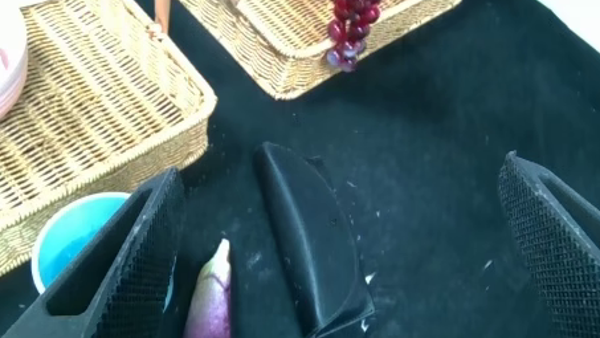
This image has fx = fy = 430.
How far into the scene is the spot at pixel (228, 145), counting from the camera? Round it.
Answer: 17 in
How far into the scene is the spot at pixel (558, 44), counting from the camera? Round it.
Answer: 26 in
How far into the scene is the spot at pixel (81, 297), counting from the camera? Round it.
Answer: 3 in
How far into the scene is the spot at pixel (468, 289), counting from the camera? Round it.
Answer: 16 in
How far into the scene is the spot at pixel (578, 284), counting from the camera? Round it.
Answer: 4 in
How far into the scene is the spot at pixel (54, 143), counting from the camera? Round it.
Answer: 15 in
